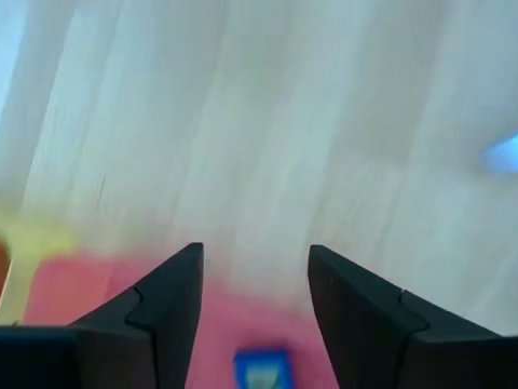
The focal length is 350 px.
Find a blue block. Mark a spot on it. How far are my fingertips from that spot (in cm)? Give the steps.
Where the fingertips would meet: pixel (254, 259), depth: about 11.0 cm
Blue block: pixel (260, 366), depth: about 21.7 cm
Forward = object depth - fingertip depth = 21.7 - 11.0 = 10.7 cm
Right of the fingertips: about 1.4 cm
Down from the fingertips: about 8.6 cm
Straight-line distance = sqrt(forward^2 + right^2 + down^2) = sqrt(10.7^2 + 1.4^2 + 8.6^2) = 13.8 cm
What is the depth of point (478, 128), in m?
0.21
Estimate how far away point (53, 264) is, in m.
0.21
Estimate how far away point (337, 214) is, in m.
0.23
